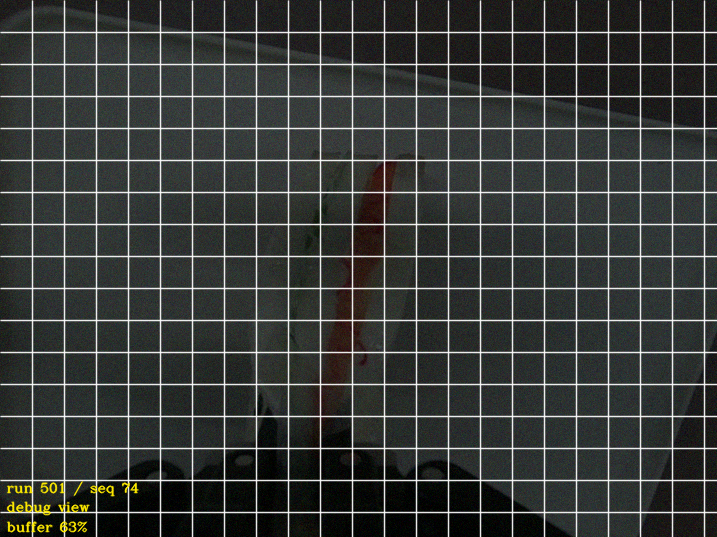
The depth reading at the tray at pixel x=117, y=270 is 25.0 cm.
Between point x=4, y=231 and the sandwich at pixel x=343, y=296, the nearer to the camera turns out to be the sandwich at pixel x=343, y=296.
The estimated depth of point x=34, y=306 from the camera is 25.1 cm.
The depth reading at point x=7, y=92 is 22.4 cm.
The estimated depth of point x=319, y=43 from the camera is 23.1 cm.
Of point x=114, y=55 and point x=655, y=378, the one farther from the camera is point x=655, y=378.
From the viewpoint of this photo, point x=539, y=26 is 23.6 cm away.
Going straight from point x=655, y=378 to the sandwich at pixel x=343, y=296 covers 23.7 cm.
